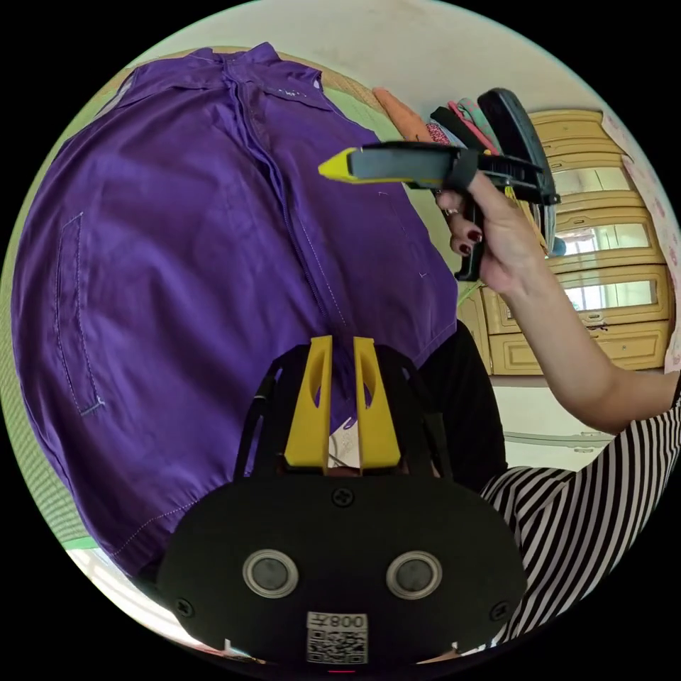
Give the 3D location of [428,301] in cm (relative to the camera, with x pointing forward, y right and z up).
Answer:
(41.1, 18.6, 9.9)

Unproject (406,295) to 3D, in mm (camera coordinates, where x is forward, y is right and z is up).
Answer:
(368, 121, 100)

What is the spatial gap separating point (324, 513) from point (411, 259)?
45.8 cm

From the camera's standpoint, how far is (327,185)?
276mm

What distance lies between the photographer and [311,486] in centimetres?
5.0

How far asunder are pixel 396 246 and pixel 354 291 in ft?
0.594

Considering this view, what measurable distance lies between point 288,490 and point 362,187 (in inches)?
18.63

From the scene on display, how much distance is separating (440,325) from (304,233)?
0.344 metres

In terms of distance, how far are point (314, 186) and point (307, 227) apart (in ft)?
0.310

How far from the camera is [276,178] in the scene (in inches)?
8.09

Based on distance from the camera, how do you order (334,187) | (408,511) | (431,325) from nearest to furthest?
(408,511) < (334,187) < (431,325)

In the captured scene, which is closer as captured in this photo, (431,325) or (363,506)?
(363,506)

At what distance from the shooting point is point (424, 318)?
15.46 inches

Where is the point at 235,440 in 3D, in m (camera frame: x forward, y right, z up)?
(0.170, -0.109, -0.094)

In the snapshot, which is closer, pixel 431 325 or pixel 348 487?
pixel 348 487

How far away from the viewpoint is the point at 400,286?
0.364 meters

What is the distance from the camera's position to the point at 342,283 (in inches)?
10.85

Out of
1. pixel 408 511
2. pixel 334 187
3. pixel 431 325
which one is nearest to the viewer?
pixel 408 511

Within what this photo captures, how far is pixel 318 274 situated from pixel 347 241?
0.311 feet

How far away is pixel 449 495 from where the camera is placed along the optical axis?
4.5cm

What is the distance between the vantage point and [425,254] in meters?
0.450

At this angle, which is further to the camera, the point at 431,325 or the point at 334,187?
the point at 431,325

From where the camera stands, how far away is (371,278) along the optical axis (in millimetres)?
318
